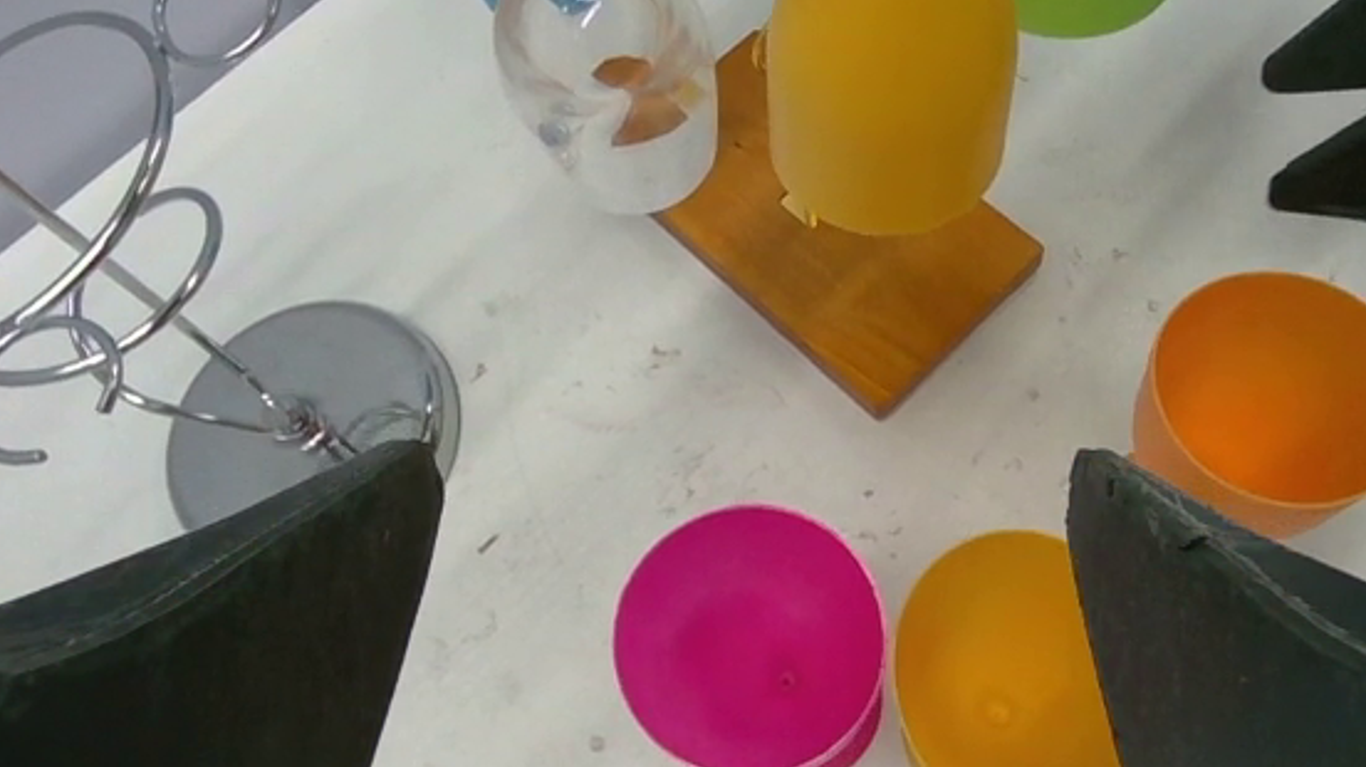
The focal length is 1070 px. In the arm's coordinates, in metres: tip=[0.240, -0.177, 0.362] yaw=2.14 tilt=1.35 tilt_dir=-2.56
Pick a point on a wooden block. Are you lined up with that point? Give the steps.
Wooden block: pixel (874, 300)
Where the gripper would land if it went straight down: (846, 745)
Offset right in the image ≈ 0.019 m
Offset up in the image ≈ 0.204 m
Image right, in the arm's axes = (cos(yaw), sin(yaw)) = (cos(2.14), sin(2.14)) = (-0.539, 0.842)
Image up, in the arm's axes = (-sin(yaw), cos(yaw)) = (-0.842, -0.539)
Move = offset right * image right + offset up * image up = 0.019 * (-0.539, 0.842) + 0.204 * (-0.842, -0.539) = (-0.182, -0.094) m
New position = tip + move = (0.240, -0.177) + (-0.182, -0.094) = (0.058, -0.271) m
Length of the move = sqrt((-0.182)^2 + (-0.094)^2) = 0.205 m
Lined up (within 0.02 m)? 0.205 >= 0.02, so no
